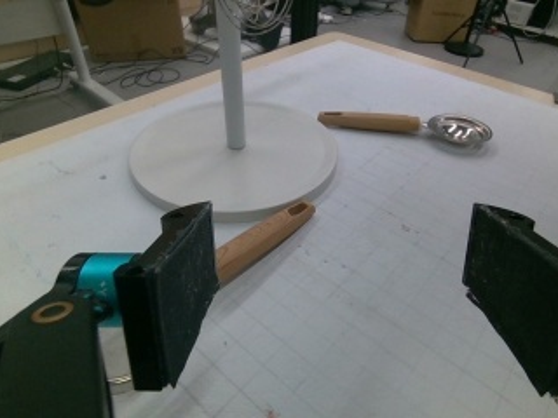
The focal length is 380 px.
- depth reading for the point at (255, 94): 0.511 metres
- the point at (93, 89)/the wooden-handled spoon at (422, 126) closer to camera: The wooden-handled spoon at (422, 126)
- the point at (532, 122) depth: 0.477 metres
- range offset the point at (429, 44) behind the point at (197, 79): 2.108 metres
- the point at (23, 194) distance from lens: 0.348 metres
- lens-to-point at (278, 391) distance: 0.218 metres
